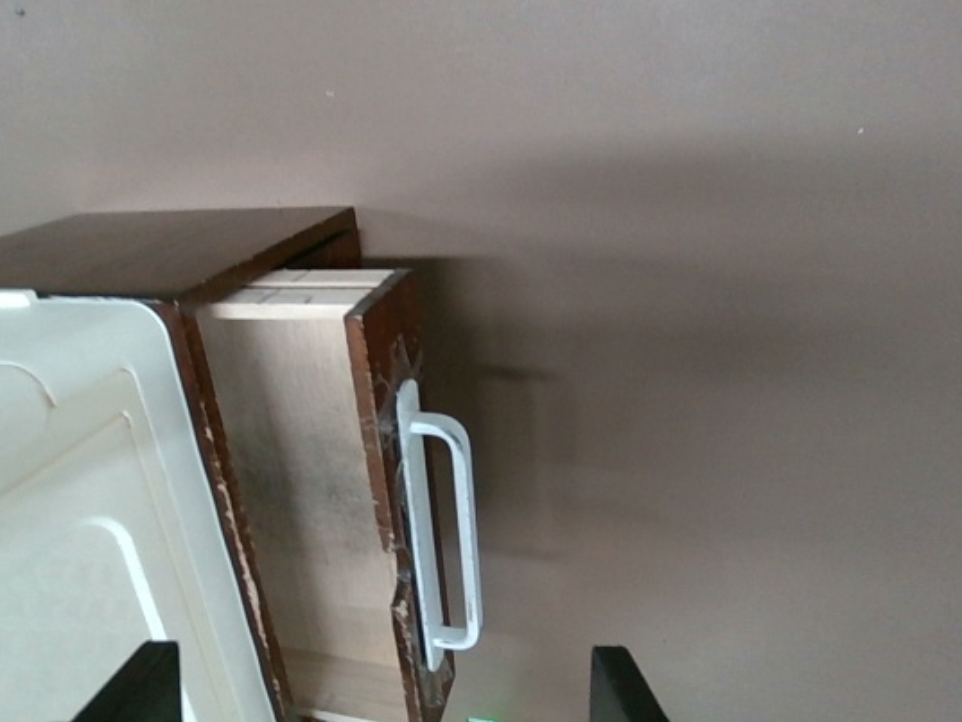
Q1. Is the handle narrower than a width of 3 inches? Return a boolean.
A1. True

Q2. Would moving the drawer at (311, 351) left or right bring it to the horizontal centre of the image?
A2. right

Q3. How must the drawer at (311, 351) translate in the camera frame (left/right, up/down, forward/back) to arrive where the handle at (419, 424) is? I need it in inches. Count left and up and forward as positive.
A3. [-2.2, -1.5, 1.0]

